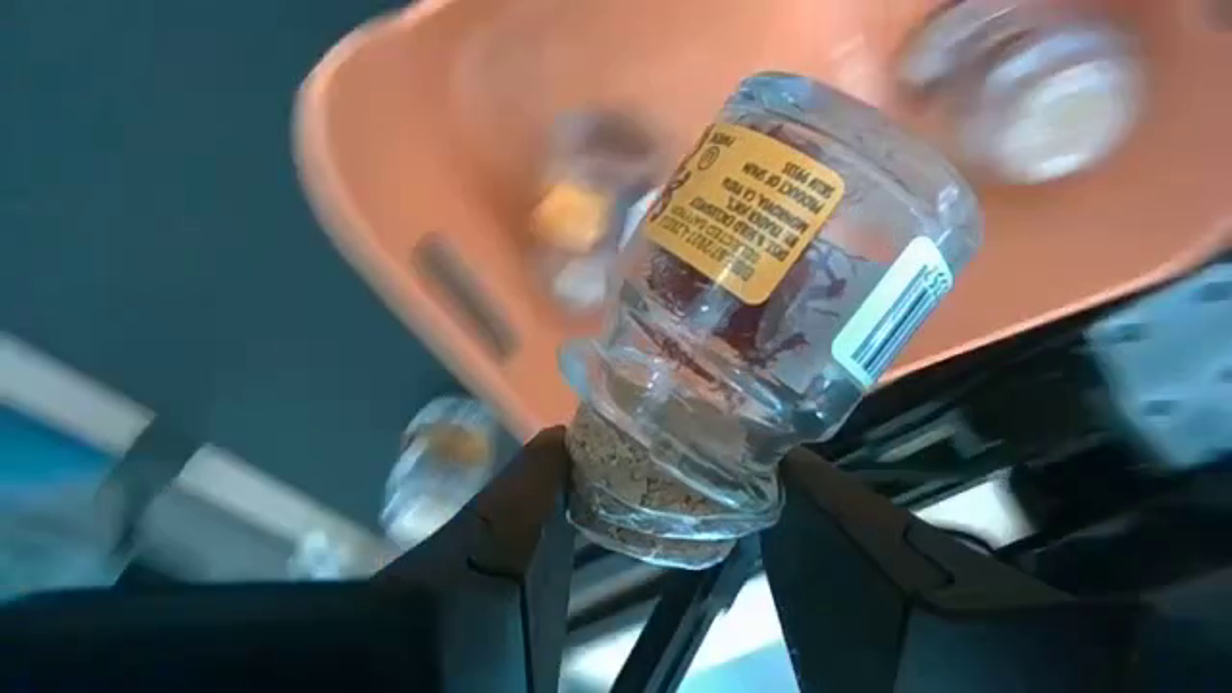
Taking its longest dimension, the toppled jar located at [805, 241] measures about 70 mm.
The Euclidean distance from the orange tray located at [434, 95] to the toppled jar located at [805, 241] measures 148 mm.
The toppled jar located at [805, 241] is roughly 39 mm across.
